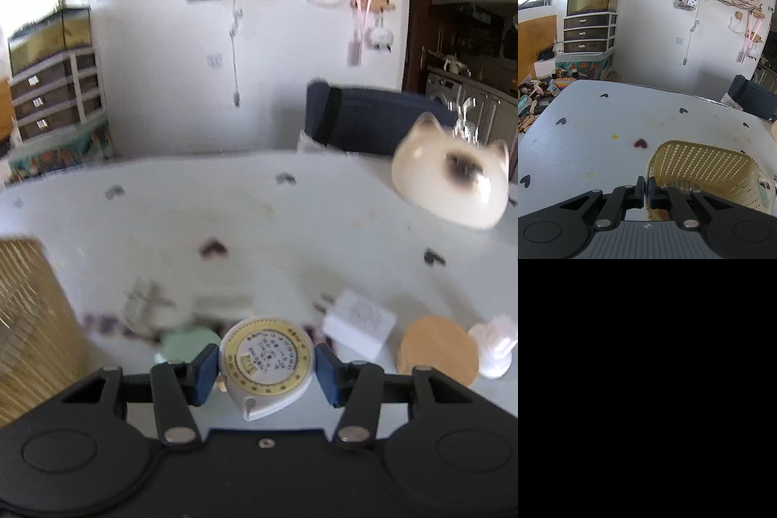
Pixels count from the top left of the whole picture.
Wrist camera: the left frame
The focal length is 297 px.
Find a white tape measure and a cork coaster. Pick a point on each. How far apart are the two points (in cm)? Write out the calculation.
White tape measure: pixel (265, 359), depth ~ 12.4 cm
Cork coaster: pixel (439, 351), depth ~ 18.5 cm
Gap in the image plane ~ 12.6 cm
Depth gap = 18.5 - 12.4 = 6.1 cm
Straight-line distance = sqrt(gap in the image plane**2 + depth gap**2) = sqrt(12.6**2 + 6.1**2) = 14.0 cm
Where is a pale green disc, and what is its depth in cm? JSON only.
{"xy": [188, 345], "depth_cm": 20.2}
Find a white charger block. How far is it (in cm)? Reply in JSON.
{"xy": [359, 327], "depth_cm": 20.0}
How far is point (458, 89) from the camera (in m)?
1.706
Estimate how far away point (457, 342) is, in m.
0.189
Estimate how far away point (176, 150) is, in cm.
108.3
